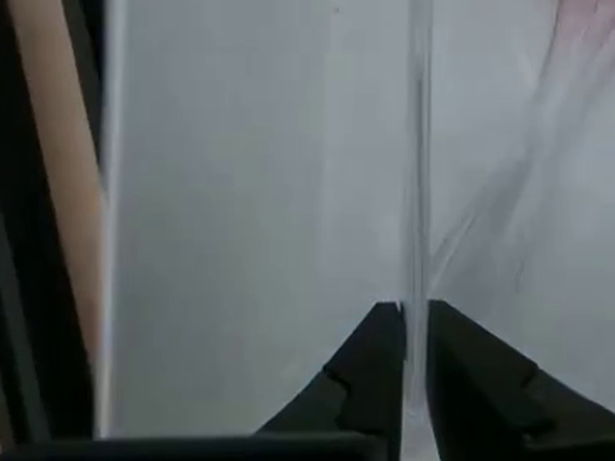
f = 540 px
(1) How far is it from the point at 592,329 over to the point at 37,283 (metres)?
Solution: Around 0.163 metres, point to point.
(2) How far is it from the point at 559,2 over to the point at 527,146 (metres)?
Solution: Around 0.036 metres, point to point.
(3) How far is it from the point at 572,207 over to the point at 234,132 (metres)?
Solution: Around 0.088 metres, point to point.
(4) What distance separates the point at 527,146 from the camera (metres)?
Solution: 0.131 metres, roughly.
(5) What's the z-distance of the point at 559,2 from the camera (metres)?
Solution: Somewhere near 0.127 metres.
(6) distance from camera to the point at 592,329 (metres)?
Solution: Around 0.127 metres.
